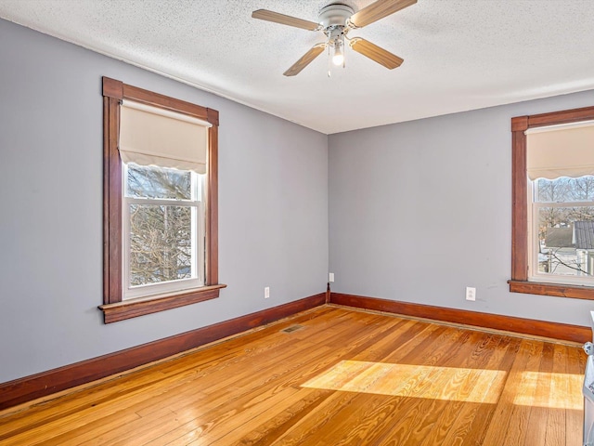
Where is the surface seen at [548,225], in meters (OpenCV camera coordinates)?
(2.54, 0.02, 3.63)

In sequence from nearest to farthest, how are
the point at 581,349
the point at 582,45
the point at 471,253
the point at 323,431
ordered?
the point at 323,431
the point at 582,45
the point at 581,349
the point at 471,253

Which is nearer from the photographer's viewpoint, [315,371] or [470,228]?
[315,371]

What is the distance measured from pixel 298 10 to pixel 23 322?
258 cm

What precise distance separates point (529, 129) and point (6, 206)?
4.46 m

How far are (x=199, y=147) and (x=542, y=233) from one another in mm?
3518

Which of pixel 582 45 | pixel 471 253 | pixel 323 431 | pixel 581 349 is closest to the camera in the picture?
pixel 323 431

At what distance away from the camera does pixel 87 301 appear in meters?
2.60

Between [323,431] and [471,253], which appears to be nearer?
[323,431]

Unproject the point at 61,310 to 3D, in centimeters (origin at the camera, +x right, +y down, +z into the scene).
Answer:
(-161, 60, 247)

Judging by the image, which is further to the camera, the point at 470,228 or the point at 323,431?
the point at 470,228

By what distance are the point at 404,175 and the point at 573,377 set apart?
2.59m

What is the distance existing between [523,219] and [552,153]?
2.25 feet

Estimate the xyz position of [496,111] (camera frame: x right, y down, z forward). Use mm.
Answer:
(2121, -1181, 3838)

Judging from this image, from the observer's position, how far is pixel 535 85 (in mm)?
3268

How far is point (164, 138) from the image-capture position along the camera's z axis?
306cm

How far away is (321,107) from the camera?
3912 mm

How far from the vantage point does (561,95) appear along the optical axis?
3.50 metres

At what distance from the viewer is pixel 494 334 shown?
3.72 m

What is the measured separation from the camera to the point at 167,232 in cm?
320

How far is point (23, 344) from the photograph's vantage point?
2.29m

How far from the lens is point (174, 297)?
122 inches

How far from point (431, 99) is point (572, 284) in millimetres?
2261
